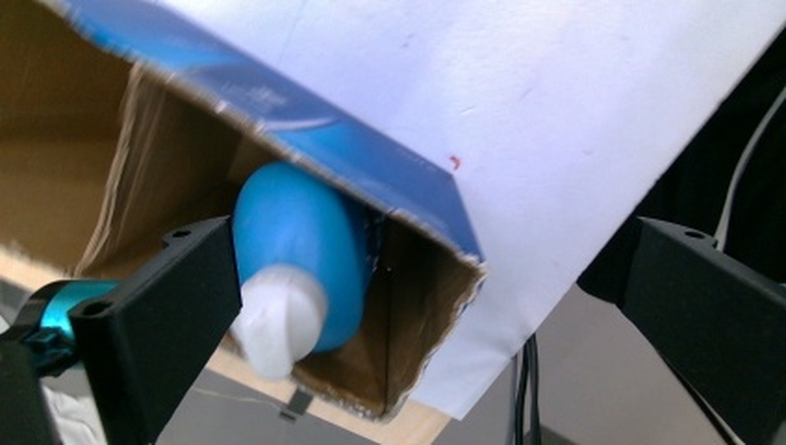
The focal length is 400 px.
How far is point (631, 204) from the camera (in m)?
0.32
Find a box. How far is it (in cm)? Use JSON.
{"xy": [145, 115], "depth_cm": 15.2}
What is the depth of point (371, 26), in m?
0.28
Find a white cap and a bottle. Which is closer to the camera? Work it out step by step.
White cap: pixel (277, 327), depth ≈ 13.0 cm
Bottle: pixel (304, 254), depth ≈ 15.2 cm
Compare the depths: 13.0 < 15.2
Closer to the camera: white cap
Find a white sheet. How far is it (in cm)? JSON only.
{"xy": [564, 91], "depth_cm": 29.1}
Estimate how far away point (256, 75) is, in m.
0.23
